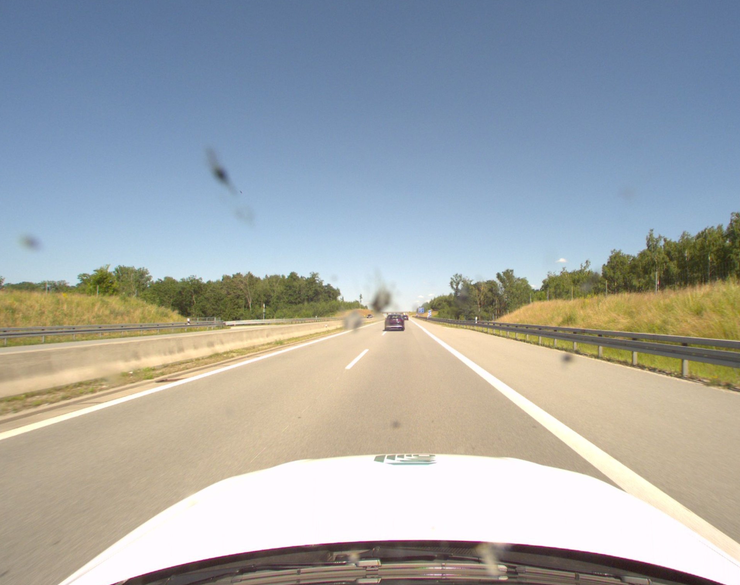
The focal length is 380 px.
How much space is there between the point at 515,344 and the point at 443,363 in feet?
26.4

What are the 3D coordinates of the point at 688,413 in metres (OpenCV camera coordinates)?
(4.75, 1.77, 5.13)

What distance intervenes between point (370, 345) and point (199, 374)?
998cm

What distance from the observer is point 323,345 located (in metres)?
19.4

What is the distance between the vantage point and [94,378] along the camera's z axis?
8.87m

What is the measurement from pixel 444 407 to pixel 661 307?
612 inches

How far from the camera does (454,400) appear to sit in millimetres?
6454

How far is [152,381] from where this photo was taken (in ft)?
30.5

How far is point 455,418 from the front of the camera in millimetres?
5312

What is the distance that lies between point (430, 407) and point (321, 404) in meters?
1.91

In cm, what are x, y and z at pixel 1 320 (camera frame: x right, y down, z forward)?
(-2256, 182, 2509)

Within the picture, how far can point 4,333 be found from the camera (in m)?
24.4

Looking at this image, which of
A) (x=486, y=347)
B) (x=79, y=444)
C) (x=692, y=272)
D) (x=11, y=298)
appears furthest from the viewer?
(x=692, y=272)

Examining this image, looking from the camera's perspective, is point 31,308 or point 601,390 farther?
point 31,308

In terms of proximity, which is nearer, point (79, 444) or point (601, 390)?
point (79, 444)

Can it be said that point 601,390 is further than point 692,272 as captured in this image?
No

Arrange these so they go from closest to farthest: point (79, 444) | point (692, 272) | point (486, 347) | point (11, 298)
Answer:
point (79, 444) → point (486, 347) → point (11, 298) → point (692, 272)

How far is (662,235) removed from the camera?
64868 mm

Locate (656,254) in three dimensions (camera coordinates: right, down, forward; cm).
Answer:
(5300, -689, 6547)

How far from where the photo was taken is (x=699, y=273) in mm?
62020

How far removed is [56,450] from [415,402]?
4.73 meters

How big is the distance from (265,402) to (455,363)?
253 inches

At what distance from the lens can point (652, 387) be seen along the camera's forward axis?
702 centimetres
